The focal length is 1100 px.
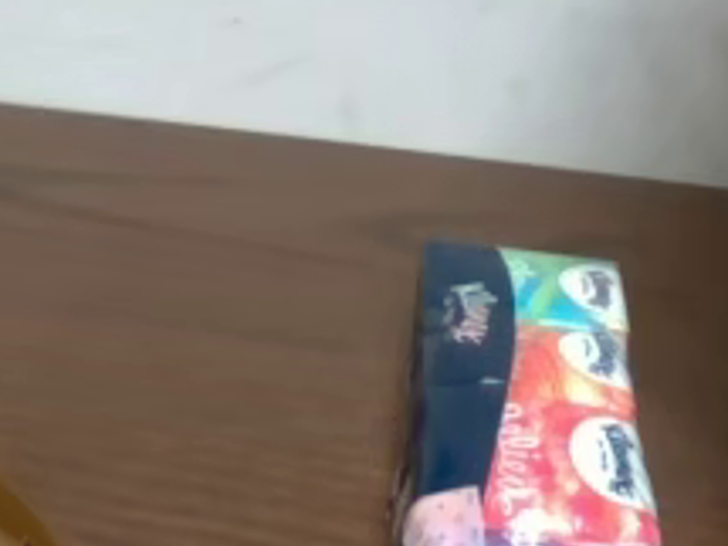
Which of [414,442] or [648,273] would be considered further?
[648,273]

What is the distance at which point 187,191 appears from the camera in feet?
1.840

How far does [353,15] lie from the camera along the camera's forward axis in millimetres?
602

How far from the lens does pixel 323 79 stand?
2.030ft

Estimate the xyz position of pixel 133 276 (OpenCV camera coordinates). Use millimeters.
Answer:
(-100, 2, 486)

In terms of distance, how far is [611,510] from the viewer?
0.278m

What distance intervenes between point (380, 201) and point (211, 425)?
0.204 metres

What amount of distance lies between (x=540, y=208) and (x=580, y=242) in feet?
0.128

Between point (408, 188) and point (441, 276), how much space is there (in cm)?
20.4

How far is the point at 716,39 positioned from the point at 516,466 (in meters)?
0.372

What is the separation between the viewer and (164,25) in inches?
24.18

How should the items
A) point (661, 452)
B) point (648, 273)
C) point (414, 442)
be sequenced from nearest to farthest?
point (414, 442)
point (661, 452)
point (648, 273)

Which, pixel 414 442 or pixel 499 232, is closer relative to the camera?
pixel 414 442

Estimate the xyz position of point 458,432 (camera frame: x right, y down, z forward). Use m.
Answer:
(0.026, 0.044, 0.302)

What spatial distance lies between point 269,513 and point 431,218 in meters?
0.236

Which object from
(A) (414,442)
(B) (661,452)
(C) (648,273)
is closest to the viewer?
(A) (414,442)

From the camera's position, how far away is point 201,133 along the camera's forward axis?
0.626 meters

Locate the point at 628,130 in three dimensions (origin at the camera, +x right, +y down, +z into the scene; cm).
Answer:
(14.5, -7.6, 61.4)

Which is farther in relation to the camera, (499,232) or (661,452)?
(499,232)

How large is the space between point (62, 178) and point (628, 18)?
0.301 metres

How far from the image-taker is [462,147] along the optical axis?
629 millimetres

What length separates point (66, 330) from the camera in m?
0.443

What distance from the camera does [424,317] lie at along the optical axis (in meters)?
0.361
